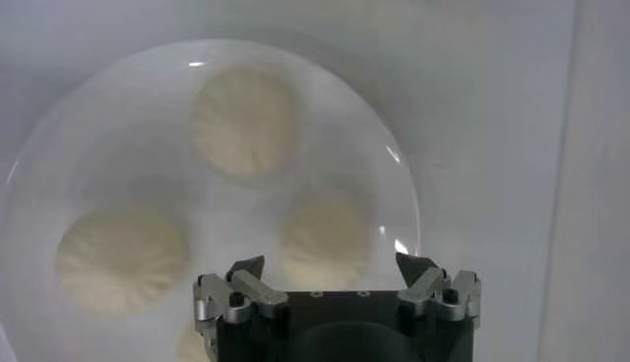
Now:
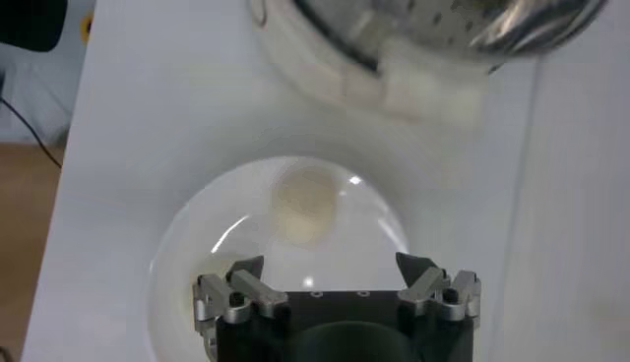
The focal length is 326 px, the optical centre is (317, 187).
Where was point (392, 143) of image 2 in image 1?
[377, 30]
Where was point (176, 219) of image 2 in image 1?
[31, 140]
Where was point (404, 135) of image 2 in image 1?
[394, 18]
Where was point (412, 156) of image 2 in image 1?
[409, 50]
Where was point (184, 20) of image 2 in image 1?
out of view
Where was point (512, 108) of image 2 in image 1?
out of view
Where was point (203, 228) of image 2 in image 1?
[85, 157]
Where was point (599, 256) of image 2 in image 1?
out of view
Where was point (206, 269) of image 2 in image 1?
[99, 219]
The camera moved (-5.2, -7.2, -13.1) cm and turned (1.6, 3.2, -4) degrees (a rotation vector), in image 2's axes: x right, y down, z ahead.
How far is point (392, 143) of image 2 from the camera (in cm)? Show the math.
Match in image 1: (377, 30)
Lens distortion: small
Corrected for the turn = (377, 30) rotated by (-1.6, -3.2, 4) degrees = (368, 46)
Shift in y = 46 - 143 = -97 px
Pixels from centre = 46 - 187 = -141 px
Depth = (focal length * move down - pixels from centre * move ahead) / shift = (326 * (-7.2) - (-141) * (-13.1)) / (-97) = (-2347.2 - 1847.1) / (-97) = -4194.3 / (-97) = 43.2 cm
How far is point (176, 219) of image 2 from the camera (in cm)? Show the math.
Match in image 1: (31, 140)
Lens distortion: small
Corrected for the turn = (31, 140) rotated by (-1.6, -3.2, 4) degrees = (3, 126)
Shift in x = 3 - 176 = -173 px
Pixels from centre = 3 - 317 = -314 px
Depth = (focal length * move right - pixels from centre * move ahead) / shift = (326 * (-5.2) - (-314) * (-13.1)) / (-173) = (-1695.2 - 4113.4) / (-173) = -5808.6 / (-173) = 33.6 cm
